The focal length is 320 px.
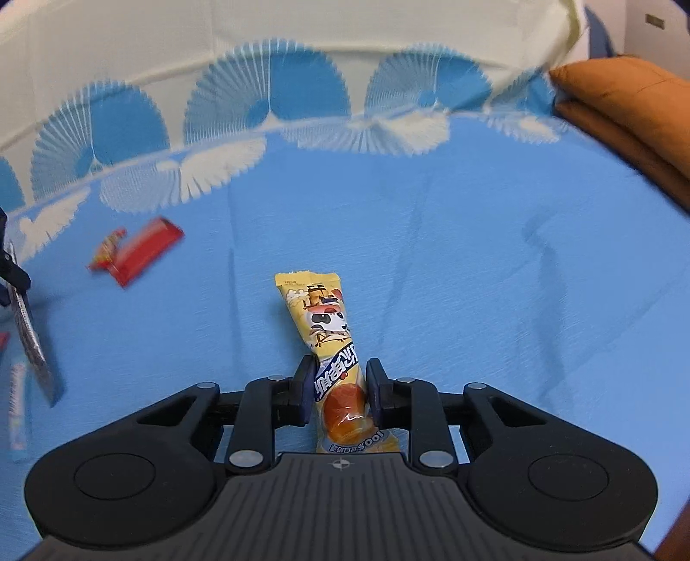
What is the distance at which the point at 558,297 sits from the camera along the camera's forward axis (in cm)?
20.8

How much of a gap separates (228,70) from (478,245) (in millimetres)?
422

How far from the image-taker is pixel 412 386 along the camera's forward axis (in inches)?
3.67

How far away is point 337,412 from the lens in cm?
11.6

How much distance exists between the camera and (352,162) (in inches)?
14.28

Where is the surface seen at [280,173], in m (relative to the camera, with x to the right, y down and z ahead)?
(-0.072, -0.134, 0.353)

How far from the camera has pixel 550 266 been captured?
9.17 inches

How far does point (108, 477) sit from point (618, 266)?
1.207 ft

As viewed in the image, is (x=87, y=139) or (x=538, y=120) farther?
(x=538, y=120)

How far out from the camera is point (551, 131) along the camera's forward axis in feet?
1.59

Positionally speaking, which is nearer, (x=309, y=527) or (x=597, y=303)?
(x=309, y=527)

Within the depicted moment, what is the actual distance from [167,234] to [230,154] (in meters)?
0.18

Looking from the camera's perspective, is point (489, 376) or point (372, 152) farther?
point (372, 152)

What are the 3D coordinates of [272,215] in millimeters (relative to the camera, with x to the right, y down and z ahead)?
(-65, -70, 293)

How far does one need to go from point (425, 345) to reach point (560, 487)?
15.1 cm

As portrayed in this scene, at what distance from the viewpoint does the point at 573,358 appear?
17.2cm

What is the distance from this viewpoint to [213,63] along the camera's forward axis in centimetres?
36.2
